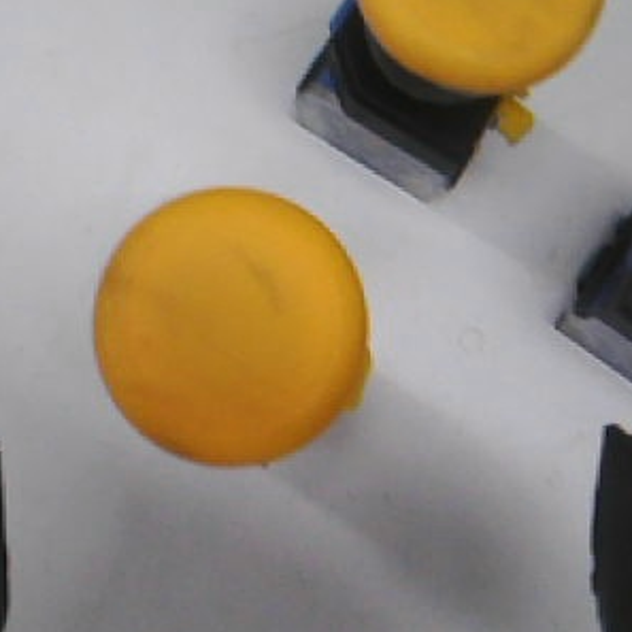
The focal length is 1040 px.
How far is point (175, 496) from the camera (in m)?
0.21
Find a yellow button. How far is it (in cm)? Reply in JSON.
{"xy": [233, 307], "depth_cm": 14.4}
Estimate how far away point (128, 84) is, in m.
0.23
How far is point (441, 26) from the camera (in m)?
0.15
